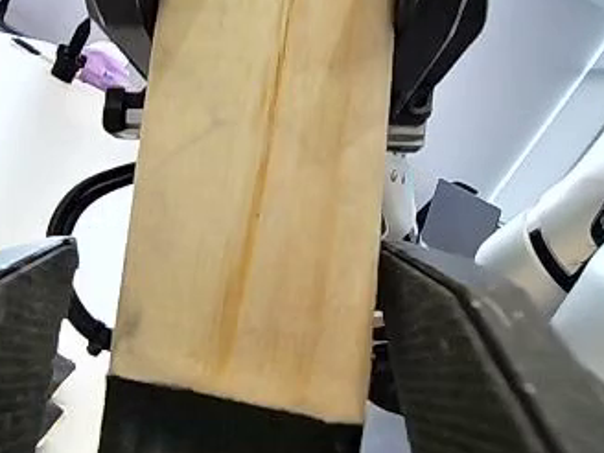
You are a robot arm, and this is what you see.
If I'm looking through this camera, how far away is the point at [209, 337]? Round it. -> The depth is 9 centimeters.
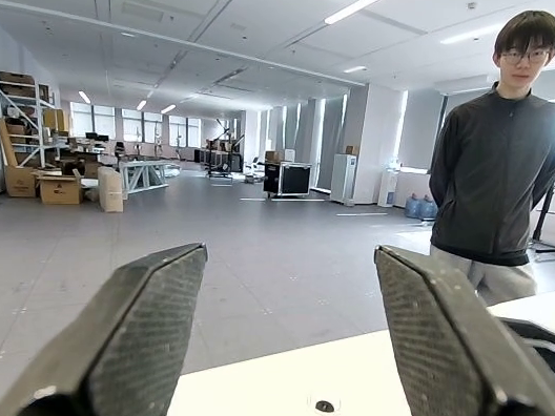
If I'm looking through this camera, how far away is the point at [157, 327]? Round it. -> The depth is 7 centimeters.
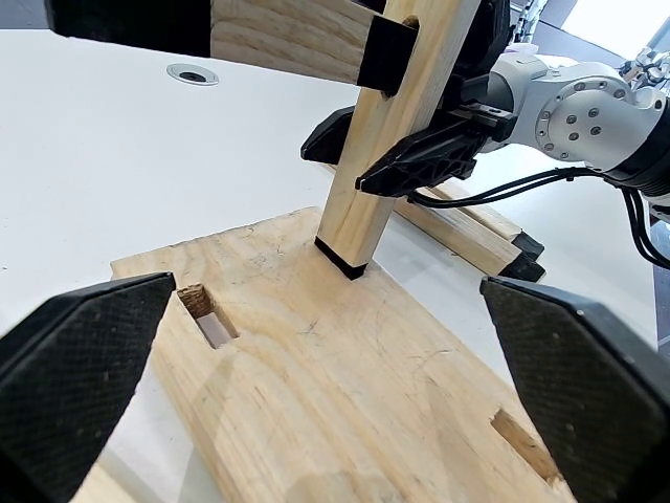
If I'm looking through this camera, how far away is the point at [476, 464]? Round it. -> The depth is 14 centimeters.
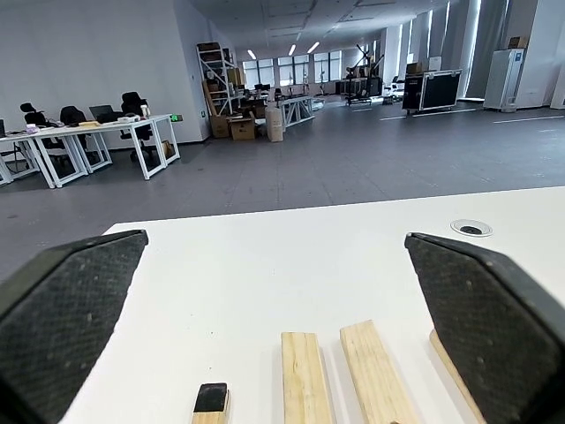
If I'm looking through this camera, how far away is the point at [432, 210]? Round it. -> The depth is 52 centimeters.
